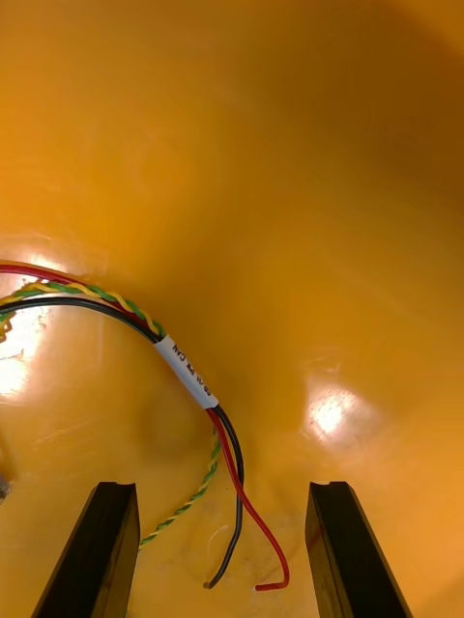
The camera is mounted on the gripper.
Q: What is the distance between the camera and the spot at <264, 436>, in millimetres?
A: 117 mm.
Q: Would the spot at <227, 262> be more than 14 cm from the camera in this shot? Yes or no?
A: No.
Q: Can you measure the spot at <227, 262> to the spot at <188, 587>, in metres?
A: 0.133 m.
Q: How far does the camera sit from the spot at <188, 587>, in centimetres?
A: 14.7 cm.
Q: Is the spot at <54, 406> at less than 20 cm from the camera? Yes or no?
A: Yes.
